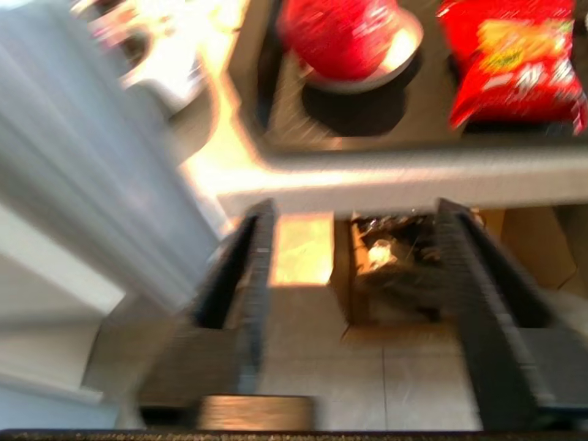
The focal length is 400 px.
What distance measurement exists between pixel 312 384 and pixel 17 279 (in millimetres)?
883

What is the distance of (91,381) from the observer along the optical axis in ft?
3.669

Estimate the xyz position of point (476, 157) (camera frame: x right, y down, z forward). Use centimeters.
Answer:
(13.2, -4.6, 27.8)

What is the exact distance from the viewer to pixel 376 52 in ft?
0.960

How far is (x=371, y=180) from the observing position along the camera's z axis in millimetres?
289

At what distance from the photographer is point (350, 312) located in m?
1.102

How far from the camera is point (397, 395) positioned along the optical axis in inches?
38.31

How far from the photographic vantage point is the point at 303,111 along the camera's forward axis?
32.4cm

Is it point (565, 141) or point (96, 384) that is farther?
point (96, 384)

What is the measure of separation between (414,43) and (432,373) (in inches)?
35.29

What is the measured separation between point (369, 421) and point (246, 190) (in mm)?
858

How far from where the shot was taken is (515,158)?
0.893 ft

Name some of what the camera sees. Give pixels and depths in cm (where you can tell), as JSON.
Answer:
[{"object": "red snack bag", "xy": [514, 68]}, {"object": "red bowl", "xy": [340, 33], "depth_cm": 26.8}, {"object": "counter", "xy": [463, 177], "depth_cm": 27.7}]

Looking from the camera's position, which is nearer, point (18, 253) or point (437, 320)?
point (18, 253)

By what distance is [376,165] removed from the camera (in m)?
0.290

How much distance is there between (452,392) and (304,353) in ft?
1.276

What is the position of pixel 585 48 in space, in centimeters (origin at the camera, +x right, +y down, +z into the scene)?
(24.8, -14.7, 31.7)
